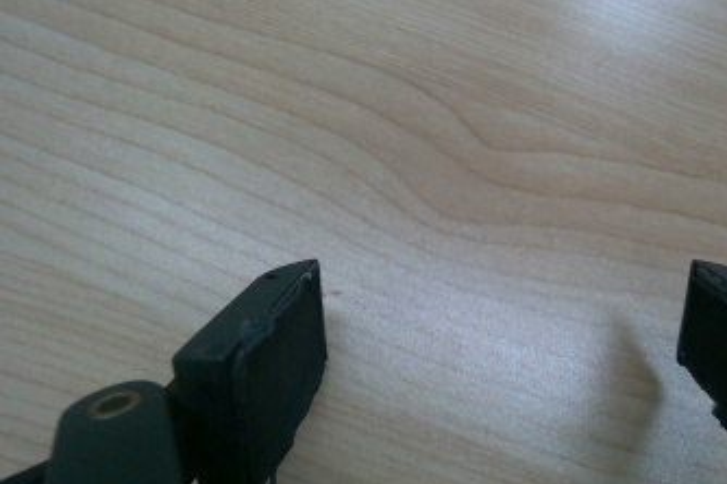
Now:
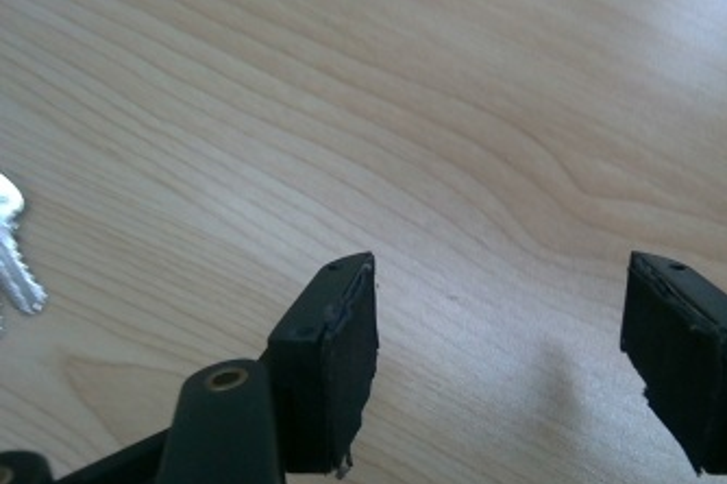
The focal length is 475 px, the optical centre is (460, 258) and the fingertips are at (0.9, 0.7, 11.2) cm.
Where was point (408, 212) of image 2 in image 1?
[273, 194]
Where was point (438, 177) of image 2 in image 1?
[309, 147]
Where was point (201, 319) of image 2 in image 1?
out of view
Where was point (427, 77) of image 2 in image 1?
[290, 31]
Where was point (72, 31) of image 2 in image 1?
out of view
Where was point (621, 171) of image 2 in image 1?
[531, 118]
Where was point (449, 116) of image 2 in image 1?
[319, 74]
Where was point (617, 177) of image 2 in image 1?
[526, 126]
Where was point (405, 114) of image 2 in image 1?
[265, 77]
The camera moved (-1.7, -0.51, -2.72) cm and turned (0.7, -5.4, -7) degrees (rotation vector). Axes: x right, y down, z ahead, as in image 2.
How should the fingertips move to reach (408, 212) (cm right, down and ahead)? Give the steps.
Match in image 1: (273, 194)
Lens distortion: small
Corrected for the turn = (273, 194) rotated by (-0.7, 5.4, 7) degrees = (332, 183)
Parallax in x = 332 − 408 = -76 px
Pixels from centre = 332 − 460 = -128 px
Depth = (focal length × move right − pixels from centre × move ahead) ÷ parallax = (475 × (-1.7) − (-128) × (-2.72)) ÷ (-76) = (-807.5 − 348.16) ÷ (-76) = -1155.66 ÷ (-76) = 15.2 cm
Right of the camera = (x − centre x) × depth ÷ focal length = (408 − 460) × 15.2 ÷ 475 = -1.7 cm
Down from the camera = (y − centre y) × depth ÷ focal length = (212 − 258) × 15.2 ÷ 475 = -1.5 cm
From the fingertips = (right, down, depth) − fingertips = (-1.7, -1.5, 15.2) − (0.9, 0.7, 11.2) = (-2.6, -2.2, 4.0) cm
Between the fingers? no
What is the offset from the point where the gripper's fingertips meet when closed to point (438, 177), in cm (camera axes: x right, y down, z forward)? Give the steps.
Match in image 1: (309, 147)
Lens distortion: small
Corrected for the turn = (309, 147) rotated by (-0.7, 5.4, 7) degrees = (371, 141)
Parallax in x = 371 − 438 = -67 px
Pixels from centre = 371 − 460 = -89 px
Depth = (focal length × move right − pixels from centre × move ahead) ÷ parallax = (475 × (-1.7) − (-89) × (-2.72)) ÷ (-67) = (-807.5 − 242.08) ÷ (-67) = -1049.58 ÷ (-67) = 15.7 cm
Right of the camera = (x − centre x) × depth ÷ focal length = (438 − 460) × 15.7 ÷ 475 = -0.7 cm
Down from the camera = (y − centre y) × depth ÷ focal length = (177 − 258) × 15.7 ÷ 475 = -2.7 cm
From the fingertips = (right, down, depth) − fingertips = (-0.7, -2.7, 15.7) − (0.9, 0.7, 11.2) = (-1.6, -3.4, 4.5) cm
Between the fingers? no
